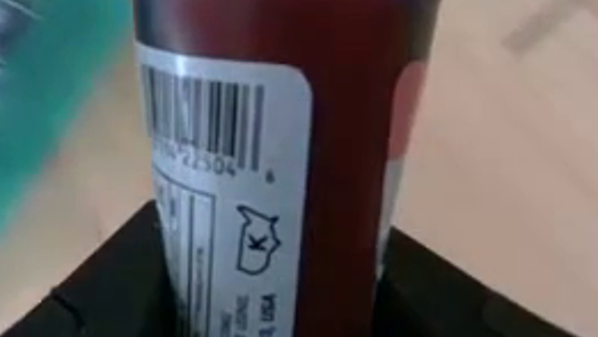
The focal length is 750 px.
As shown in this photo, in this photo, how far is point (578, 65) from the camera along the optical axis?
0.287 meters

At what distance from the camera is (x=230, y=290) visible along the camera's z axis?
76mm

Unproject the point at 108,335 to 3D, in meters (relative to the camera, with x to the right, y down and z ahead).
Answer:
(-0.017, 0.015, 0.065)

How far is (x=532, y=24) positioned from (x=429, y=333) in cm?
25.1

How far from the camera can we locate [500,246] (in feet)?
0.946

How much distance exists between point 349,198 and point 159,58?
23 millimetres

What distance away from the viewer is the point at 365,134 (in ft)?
0.239

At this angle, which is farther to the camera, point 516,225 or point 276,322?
point 516,225

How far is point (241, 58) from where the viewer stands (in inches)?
2.69

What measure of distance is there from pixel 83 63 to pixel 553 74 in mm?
246

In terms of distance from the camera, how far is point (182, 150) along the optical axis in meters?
0.074

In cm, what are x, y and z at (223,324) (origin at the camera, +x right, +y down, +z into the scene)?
(-0.8, 1.6, 7.8)

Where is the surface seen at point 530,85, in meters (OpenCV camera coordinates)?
(0.086, -0.032, 0.295)

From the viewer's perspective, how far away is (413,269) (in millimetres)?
84

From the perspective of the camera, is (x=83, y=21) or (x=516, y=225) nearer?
(x=516, y=225)

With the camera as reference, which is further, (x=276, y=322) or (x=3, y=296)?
(x=3, y=296)

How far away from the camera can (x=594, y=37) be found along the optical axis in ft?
0.939

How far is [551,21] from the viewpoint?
0.970 ft

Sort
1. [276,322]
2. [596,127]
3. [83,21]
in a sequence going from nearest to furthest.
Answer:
[276,322] → [596,127] → [83,21]

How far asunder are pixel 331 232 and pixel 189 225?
0.014 meters

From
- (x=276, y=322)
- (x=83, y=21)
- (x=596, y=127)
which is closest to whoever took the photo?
(x=276, y=322)

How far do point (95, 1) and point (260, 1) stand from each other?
1.132 ft

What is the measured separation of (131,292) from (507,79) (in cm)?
24.9
